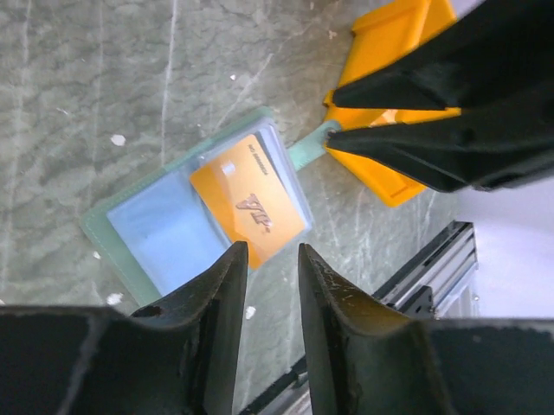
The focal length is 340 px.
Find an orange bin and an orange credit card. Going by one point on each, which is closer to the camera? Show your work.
Orange bin: pixel (391, 30), depth ≈ 30.0 cm
Orange credit card: pixel (239, 186), depth ≈ 23.4 cm
Comparison: 23.4 < 30.0
Closer: orange credit card
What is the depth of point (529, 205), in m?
0.517
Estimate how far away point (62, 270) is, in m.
0.183
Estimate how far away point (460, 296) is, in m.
0.568
